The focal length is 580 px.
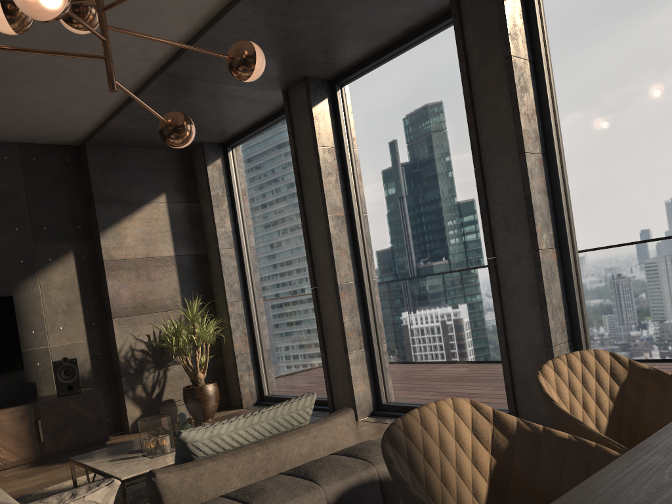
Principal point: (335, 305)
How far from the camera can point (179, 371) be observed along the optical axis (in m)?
6.39

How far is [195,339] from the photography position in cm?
590

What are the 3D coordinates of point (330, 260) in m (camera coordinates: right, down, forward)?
(-0.05, -0.39, 5.10)

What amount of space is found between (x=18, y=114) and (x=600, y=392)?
17.0 feet

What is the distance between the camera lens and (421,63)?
4424 mm

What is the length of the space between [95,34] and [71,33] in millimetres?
1872

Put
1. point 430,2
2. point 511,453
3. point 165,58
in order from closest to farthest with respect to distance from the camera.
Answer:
1. point 511,453
2. point 430,2
3. point 165,58

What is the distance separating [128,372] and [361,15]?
13.5 ft

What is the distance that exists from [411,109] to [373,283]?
1.48 metres

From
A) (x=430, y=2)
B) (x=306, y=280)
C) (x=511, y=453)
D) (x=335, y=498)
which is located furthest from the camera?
(x=306, y=280)

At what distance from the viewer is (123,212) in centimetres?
613

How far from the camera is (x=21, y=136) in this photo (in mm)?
5571

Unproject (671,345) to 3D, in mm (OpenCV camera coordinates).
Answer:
(1931, 232, 3333)

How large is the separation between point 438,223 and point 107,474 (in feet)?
9.48

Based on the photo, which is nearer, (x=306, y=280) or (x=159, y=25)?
(x=159, y=25)

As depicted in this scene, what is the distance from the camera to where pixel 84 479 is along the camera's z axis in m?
4.34

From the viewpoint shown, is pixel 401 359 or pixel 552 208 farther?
pixel 401 359

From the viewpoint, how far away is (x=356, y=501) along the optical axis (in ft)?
5.57

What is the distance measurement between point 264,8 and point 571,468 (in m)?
3.48

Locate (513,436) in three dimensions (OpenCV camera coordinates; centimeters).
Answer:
(42, 31, 138)

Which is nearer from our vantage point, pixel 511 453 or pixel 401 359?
pixel 511 453

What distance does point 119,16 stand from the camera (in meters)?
3.67

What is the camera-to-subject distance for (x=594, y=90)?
3.48 meters
